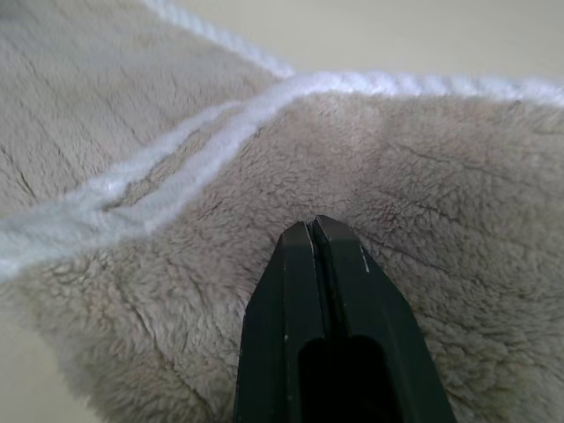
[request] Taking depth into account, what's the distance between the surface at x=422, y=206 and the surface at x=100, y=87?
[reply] approx. 11.9 cm
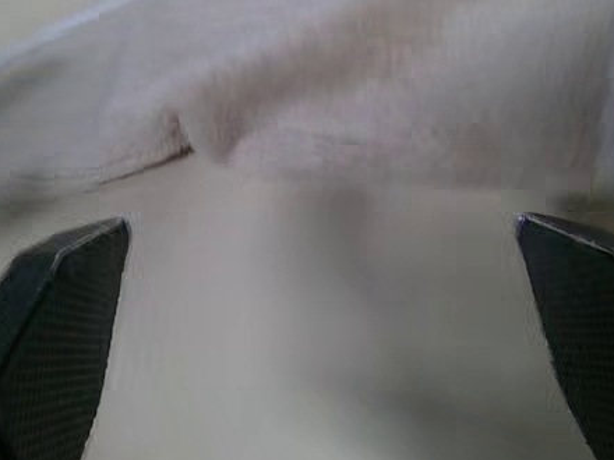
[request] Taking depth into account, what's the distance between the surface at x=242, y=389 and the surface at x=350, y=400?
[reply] approx. 3.0 cm
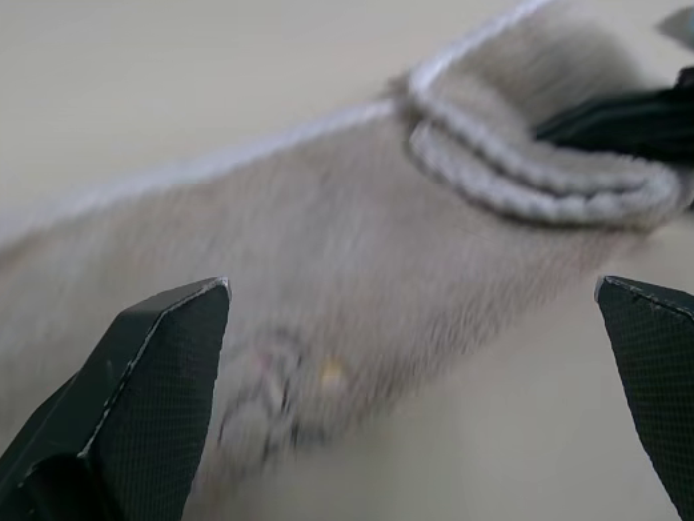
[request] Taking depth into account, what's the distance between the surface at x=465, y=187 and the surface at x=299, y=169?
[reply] approx. 6.2 cm
